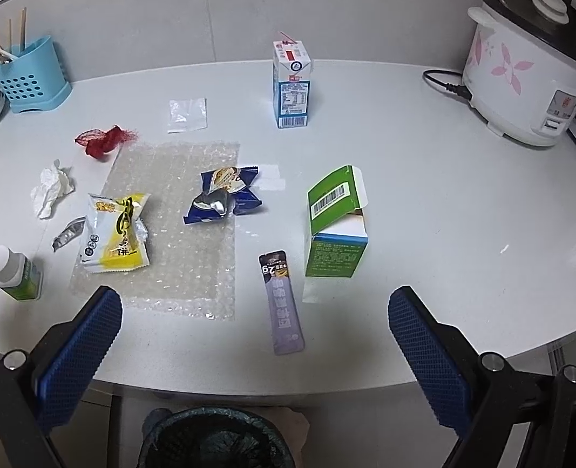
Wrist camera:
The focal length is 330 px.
distance from pixel (349,35) to pixel (299,59)?
A. 219.8 cm B. 49.0 cm C. 103.7 cm D. 23.1 cm

D

I want to know how far pixel (349,35) is from the camera.
A. 27.8 cm B. 52.0 cm C. 14.9 cm D. 97.0 cm

B

how far away is pixel (499,103) from the camera in this shot
A. 29.6 cm B. 42.1 cm C. 20.8 cm

B

Give me the depth of pixel (42,122).
A. 47.4 cm B. 22.3 cm

A

Depth of pixel (62,290) from the viewer?
A. 17.5 cm B. 30.8 cm

B

